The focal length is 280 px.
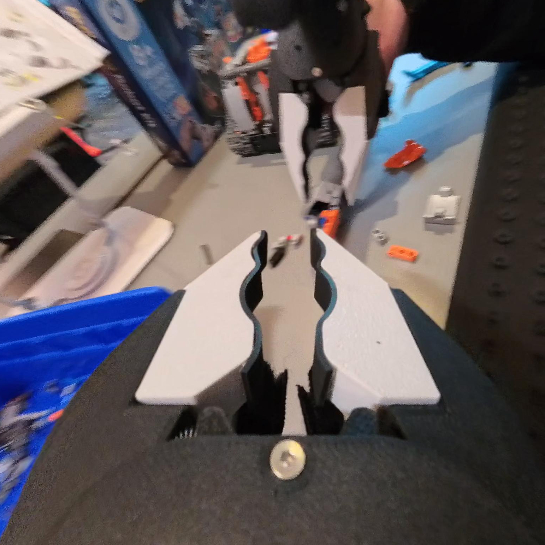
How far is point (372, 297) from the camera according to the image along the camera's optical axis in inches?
3.50

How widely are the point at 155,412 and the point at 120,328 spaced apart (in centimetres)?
18.4

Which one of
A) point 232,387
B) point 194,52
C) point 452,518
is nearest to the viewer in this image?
point 452,518

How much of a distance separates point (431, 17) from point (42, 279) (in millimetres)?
569

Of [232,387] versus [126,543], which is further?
[232,387]

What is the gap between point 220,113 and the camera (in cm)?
49.7

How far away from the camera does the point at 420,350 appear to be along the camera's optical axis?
7.2cm

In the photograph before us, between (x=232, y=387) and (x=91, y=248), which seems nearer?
(x=232, y=387)

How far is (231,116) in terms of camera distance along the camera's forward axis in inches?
15.77

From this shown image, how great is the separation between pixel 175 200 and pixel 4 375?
277mm

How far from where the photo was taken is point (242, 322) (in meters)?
0.082

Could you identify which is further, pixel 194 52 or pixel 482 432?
pixel 194 52

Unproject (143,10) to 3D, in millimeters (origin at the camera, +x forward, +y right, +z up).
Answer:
(357, -160, 329)

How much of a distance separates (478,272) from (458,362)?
0.166 meters

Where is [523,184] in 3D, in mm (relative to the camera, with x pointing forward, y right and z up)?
(216, 205, 71)

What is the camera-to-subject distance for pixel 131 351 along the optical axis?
3.01 inches

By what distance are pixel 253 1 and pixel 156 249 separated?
0.974 feet

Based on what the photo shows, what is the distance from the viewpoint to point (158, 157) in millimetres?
549

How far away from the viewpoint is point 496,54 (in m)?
0.262

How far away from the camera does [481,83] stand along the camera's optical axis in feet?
1.080

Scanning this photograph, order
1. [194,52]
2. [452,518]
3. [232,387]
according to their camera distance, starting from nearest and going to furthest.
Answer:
1. [452,518]
2. [232,387]
3. [194,52]

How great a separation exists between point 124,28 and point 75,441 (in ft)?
1.496

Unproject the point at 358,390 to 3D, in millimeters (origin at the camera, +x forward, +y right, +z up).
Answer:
(65, 20, -27)
